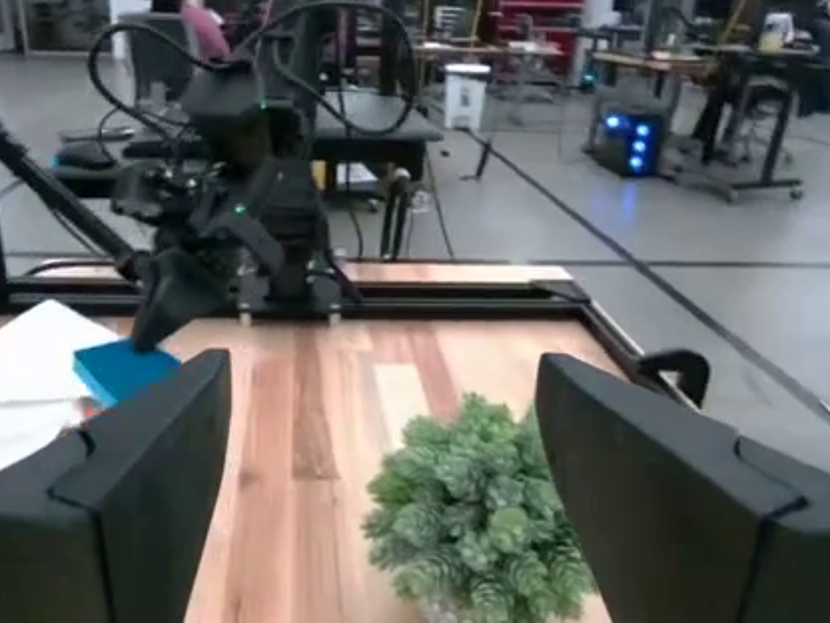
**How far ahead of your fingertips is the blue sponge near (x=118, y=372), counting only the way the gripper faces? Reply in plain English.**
In the pointing direction, the distance still to close between the jaws and the blue sponge near (x=118, y=372) is 30.6 cm.

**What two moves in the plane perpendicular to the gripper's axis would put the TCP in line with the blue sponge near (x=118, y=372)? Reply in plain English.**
To line the gripper up with the blue sponge near (x=118, y=372) in its own frame, it should move 15.7 cm to the left and 17.4 cm down.

